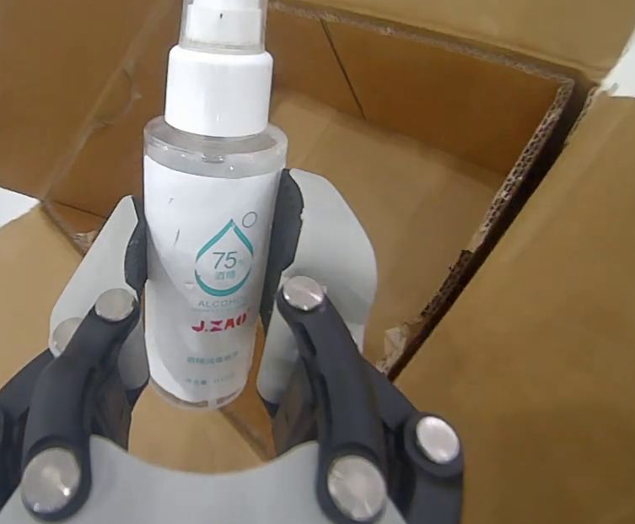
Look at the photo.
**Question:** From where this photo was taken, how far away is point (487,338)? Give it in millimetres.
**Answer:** 184 millimetres

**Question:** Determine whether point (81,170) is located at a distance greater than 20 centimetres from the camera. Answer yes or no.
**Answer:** yes

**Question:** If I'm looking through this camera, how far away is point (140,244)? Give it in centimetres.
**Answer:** 10.1 centimetres

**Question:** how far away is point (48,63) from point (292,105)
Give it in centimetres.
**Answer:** 24.1 centimetres

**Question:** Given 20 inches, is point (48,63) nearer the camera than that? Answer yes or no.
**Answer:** yes

